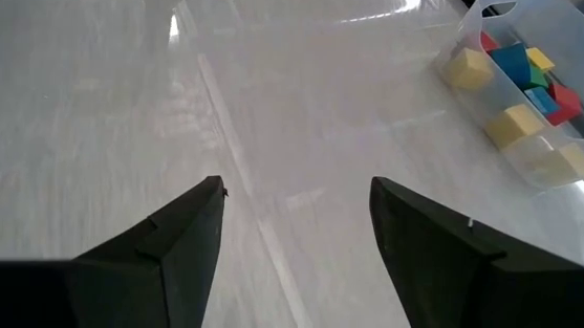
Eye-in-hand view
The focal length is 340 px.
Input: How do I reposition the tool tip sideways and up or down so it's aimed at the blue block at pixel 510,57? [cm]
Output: right: 24.9; up: 1.1
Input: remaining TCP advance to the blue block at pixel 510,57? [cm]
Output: 26.6
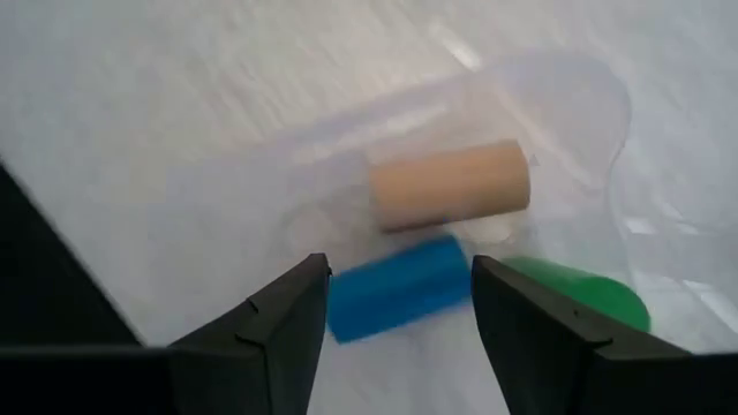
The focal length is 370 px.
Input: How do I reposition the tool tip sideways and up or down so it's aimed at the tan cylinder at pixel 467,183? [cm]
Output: right: 2.8; up: 1.3
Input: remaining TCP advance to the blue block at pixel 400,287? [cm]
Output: 2.7
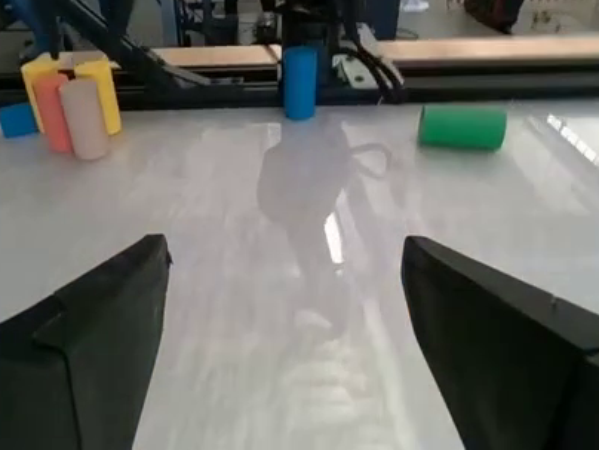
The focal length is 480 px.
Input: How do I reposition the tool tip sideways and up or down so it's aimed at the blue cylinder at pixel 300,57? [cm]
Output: right: 4.4; up: 0.9
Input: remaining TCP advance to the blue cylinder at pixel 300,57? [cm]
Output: 33.6
